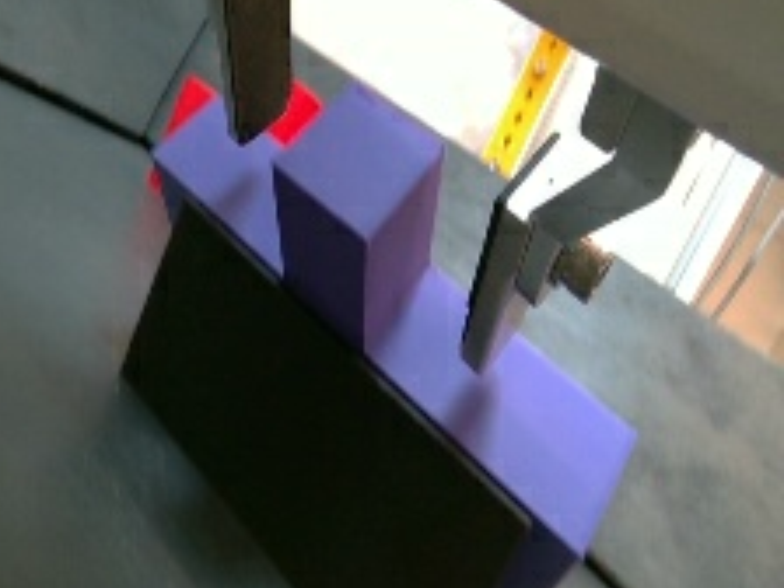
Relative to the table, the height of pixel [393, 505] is 1.2 in.
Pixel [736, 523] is 2.4 in above the table.
